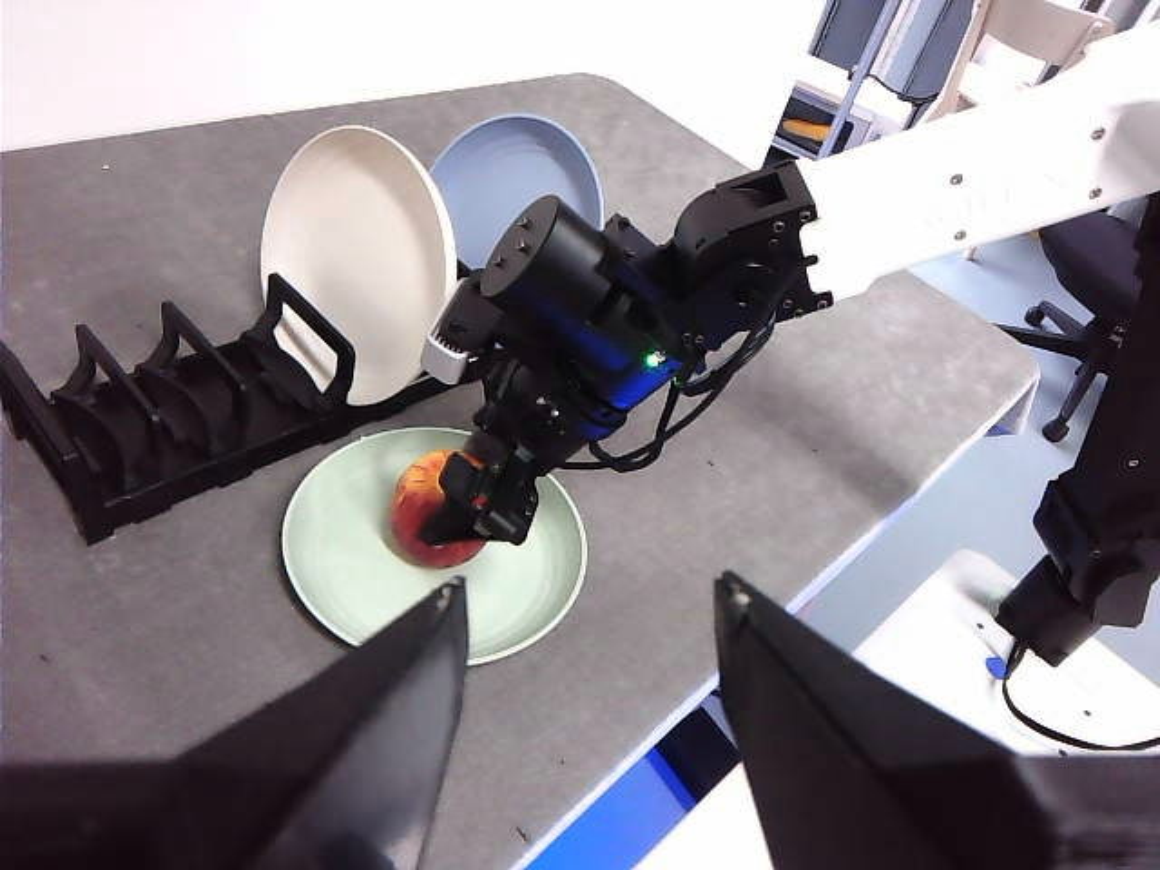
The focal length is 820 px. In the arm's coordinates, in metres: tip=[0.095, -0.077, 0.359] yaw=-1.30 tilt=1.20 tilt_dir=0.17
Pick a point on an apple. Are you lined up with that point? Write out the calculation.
Apple: at (421, 497)
Where the gripper would land if lowered straight down: below the image
Offset right in the image ≈ -0.040 m
Offset up in the image ≈ 0.278 m
Image right, in the arm's axes = (cos(yaw), sin(yaw)) = (cos(-1.30), sin(-1.30)) = (0.267, -0.964)
Image up, in the arm's axes = (-sin(yaw), cos(yaw)) = (0.964, 0.267)
Move = offset right · image right + offset up · image up = -0.040 · (0.267, -0.964) + 0.278 · (0.964, 0.267) = (0.257, 0.113) m
New position = tip + move = (0.095, -0.077) + (0.257, 0.113) = (0.352, 0.036) m
Distance to move = √(0.257² + 0.113²) = 0.281 m
Lined up (within 0.02 m)? 0.281 ≥ 0.02, so no
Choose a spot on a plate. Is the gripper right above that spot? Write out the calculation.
Plate: at (352, 580)
Where the gripper would land if lowered straight down: below the image
Offset right in the image ≈ -0.075 m
Offset up in the image ≈ 0.254 m
Image right, in the arm's axes = (cos(yaw), sin(yaw)) = (cos(-1.30), sin(-1.30)) = (0.267, -0.964)
Image up, in the arm's axes = (-sin(yaw), cos(yaw)) = (0.964, 0.267)
Move = offset right · image right + offset up · image up = -0.075 · (0.267, -0.964) + 0.254 · (0.964, 0.267) = (0.225, 0.140) m
New position = tip + move = (0.095, -0.077) + (0.225, 0.140) = (0.320, 0.063) m
Distance to move = √(0.225² + 0.140²) = 0.265 m
Lined up (within 0.02 m)? 0.265 ≥ 0.02, so no
